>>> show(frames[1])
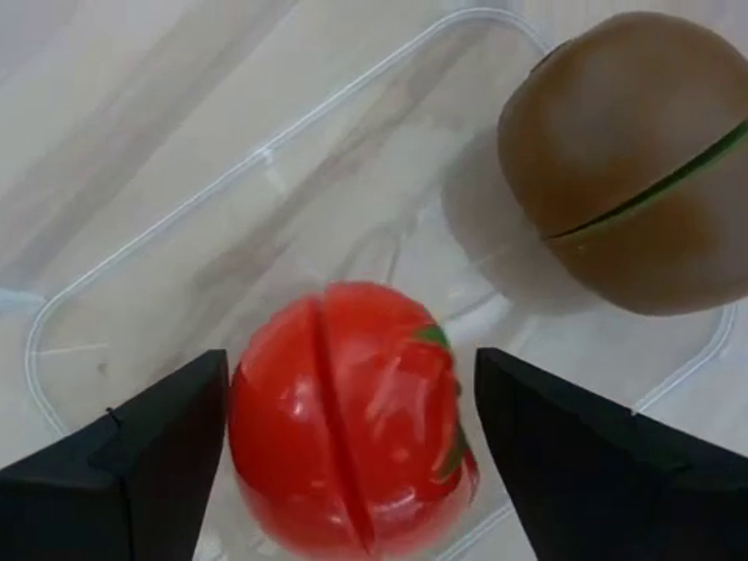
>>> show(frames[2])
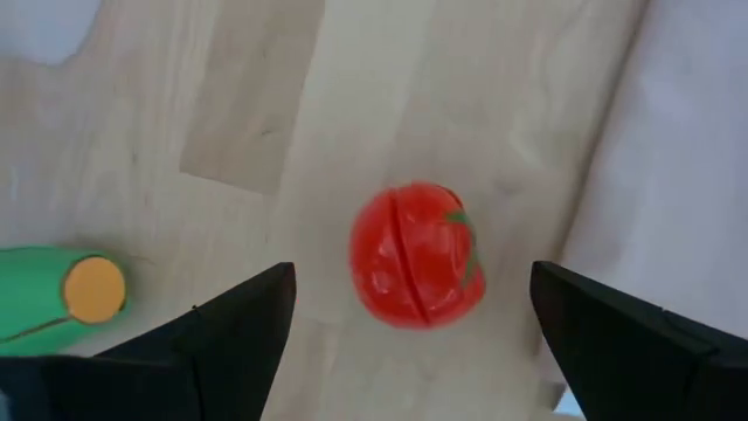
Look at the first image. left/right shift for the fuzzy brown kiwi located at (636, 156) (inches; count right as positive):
2.1
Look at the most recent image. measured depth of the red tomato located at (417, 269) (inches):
4.8
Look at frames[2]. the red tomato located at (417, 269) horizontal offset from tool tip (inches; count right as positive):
0.1
